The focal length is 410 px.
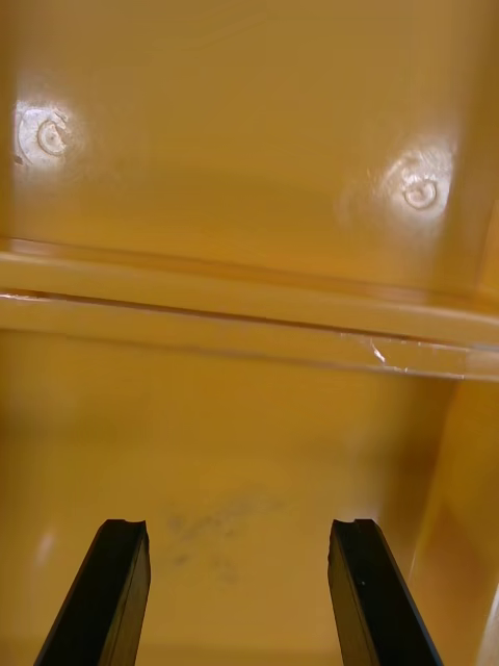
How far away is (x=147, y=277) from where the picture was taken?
176mm

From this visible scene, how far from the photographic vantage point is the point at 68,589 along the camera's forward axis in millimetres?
273

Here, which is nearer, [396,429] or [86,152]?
[86,152]

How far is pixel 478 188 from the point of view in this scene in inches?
9.50

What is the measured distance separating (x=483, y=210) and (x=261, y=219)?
0.14 meters

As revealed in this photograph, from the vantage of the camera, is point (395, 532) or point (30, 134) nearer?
point (30, 134)

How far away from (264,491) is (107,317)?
0.528ft

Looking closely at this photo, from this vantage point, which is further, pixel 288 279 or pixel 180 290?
pixel 288 279

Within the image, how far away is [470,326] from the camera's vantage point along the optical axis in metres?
0.19

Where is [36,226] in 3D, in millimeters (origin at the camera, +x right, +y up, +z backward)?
(-114, 60, -229)

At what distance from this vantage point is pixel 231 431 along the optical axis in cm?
26.0

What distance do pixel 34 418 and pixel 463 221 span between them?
0.937 ft

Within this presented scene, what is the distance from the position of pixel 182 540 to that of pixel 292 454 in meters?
0.09

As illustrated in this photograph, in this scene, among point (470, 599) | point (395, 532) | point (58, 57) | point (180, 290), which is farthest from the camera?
point (395, 532)

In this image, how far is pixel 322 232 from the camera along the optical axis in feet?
0.79

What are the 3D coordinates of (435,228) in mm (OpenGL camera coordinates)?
(116, 62, -244)

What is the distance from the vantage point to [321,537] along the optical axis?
0.28 meters

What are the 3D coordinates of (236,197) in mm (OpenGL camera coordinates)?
(-2, 77, -233)

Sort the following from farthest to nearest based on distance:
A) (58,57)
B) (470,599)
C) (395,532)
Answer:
(395,532), (470,599), (58,57)

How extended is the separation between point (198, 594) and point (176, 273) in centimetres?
23.0

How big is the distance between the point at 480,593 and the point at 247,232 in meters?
0.25

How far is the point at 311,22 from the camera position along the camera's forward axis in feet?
0.71

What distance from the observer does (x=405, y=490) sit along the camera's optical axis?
0.901 feet
